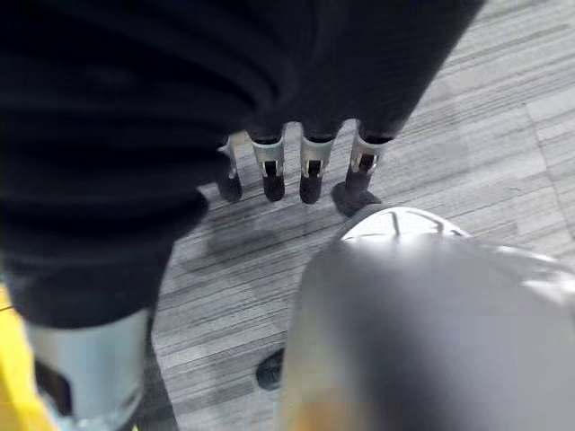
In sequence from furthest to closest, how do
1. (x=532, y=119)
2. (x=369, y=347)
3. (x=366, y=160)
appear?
1. (x=532, y=119)
2. (x=366, y=160)
3. (x=369, y=347)

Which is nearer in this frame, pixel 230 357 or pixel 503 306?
pixel 503 306

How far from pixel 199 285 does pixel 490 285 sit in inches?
21.86

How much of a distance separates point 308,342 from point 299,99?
0.354 ft

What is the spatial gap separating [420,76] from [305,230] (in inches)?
20.36

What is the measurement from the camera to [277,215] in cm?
58.3

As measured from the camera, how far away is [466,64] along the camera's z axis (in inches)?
21.91

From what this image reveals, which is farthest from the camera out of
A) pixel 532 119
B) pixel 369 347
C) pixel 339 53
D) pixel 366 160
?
pixel 532 119

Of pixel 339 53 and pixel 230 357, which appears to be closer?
pixel 339 53

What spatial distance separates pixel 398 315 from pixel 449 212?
23.01 inches

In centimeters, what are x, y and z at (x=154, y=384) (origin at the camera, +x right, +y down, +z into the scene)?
(-25.5, 33.5, 60.6)

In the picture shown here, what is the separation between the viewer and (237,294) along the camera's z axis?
0.593 meters

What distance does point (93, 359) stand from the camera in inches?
3.72

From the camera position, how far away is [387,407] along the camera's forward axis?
0.066 meters

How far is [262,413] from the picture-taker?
595 millimetres

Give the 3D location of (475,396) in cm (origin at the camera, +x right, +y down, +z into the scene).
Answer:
(4.5, 3.8, 6.3)

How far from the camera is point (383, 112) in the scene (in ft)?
0.282

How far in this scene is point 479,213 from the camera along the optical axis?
1.868 ft

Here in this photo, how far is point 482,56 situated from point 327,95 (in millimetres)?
695

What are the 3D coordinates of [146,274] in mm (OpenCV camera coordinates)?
(-30, 11, 67)

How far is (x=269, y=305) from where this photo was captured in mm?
589

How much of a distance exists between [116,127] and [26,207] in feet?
0.112
